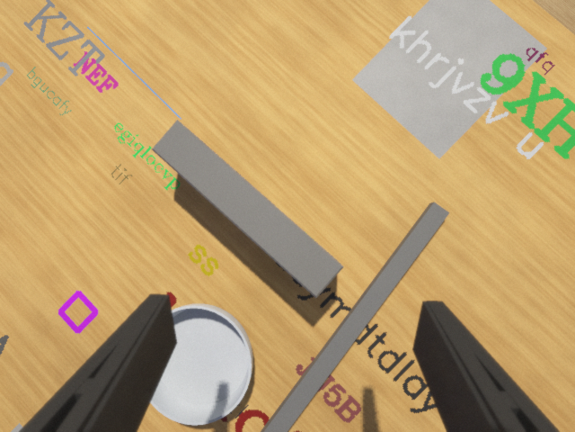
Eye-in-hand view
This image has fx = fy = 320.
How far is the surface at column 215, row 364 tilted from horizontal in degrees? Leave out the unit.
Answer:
0
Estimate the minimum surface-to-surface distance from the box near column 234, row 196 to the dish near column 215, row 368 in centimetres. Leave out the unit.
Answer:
3.8
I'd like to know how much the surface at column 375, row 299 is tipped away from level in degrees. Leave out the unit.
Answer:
0
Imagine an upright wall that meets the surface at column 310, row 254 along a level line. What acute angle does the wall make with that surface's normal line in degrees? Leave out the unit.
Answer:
0
